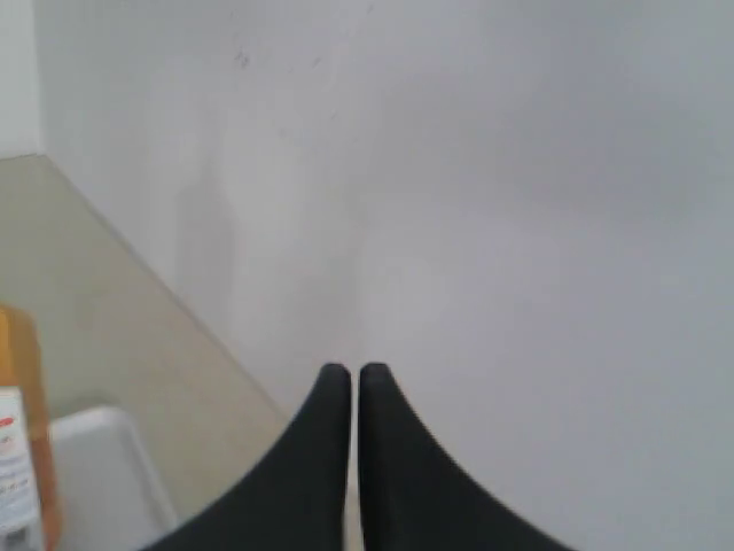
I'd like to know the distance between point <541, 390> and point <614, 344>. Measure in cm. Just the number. 6.3
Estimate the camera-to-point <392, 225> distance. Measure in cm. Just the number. 39.8
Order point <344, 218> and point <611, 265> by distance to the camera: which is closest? point <611, 265>
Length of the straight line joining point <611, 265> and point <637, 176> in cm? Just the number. 4.9
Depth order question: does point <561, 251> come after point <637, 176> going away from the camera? Yes
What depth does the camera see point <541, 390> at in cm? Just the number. 34.9
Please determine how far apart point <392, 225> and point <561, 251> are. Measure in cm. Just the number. 12.6
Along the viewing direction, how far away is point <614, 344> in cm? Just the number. 30.4
